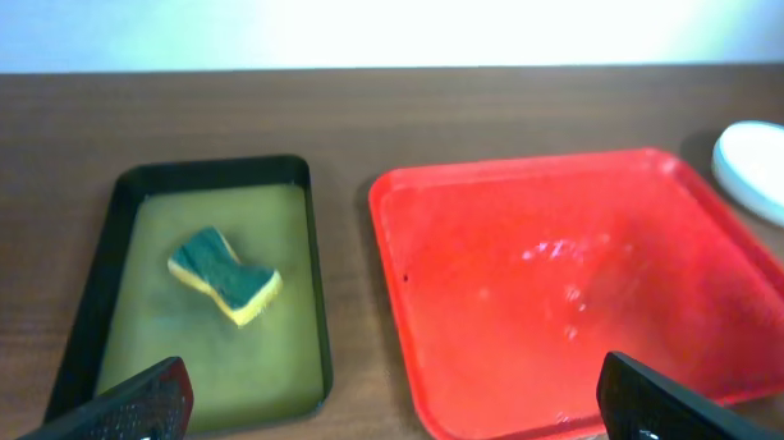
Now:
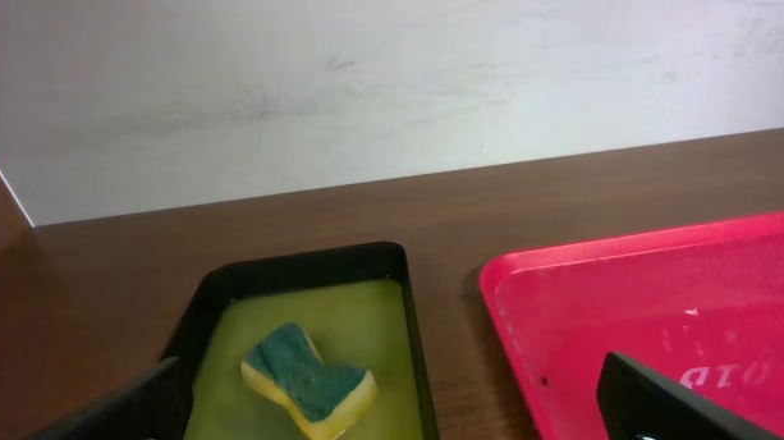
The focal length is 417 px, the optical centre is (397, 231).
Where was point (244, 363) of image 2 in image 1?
[171, 261]
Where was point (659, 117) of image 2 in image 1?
[548, 41]
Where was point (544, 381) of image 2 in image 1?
[405, 278]
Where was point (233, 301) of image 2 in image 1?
[147, 197]
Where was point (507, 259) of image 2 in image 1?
[393, 175]
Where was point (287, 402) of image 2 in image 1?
[210, 291]
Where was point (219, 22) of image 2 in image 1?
out of view
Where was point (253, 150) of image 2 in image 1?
[146, 21]
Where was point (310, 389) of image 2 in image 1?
[230, 285]
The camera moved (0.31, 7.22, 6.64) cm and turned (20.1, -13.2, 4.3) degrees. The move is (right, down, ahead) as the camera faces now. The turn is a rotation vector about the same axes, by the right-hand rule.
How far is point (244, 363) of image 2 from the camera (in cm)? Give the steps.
Match in image 1: (171, 261)
Lens distortion: small
Corrected for the turn = (171, 261) rotated by (-20.1, 13.2, -4.3) degrees = (277, 422)
Disparity in y = 422 - 363 = 59 px
Pixels from centre = 422 - 231 = 191 px
Depth = (focal length * move down - pixels from centre * move ahead) / disparity = (417 * 7.22 - 191 * 6.64) / 59 = (3010.74 - 1268.24) / 59 = 1742.5 / 59 = 29.5 cm
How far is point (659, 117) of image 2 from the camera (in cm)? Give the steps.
Match in image 1: (548, 41)
Lens distortion: small
Corrected for the turn = (548, 41) rotated by (-20.1, 13.2, -4.3) degrees = (637, 174)
Disparity in y = 174 - 117 = 57 px
Pixels from centre = 174 - 231 = -57 px
Depth = (focal length * move down - pixels from centre * move ahead) / disparity = (417 * 7.22 - (-57) * 6.64) / 57 = (3010.74 - (-378.48)) / 57 = 3389.22 / 57 = 59.5 cm
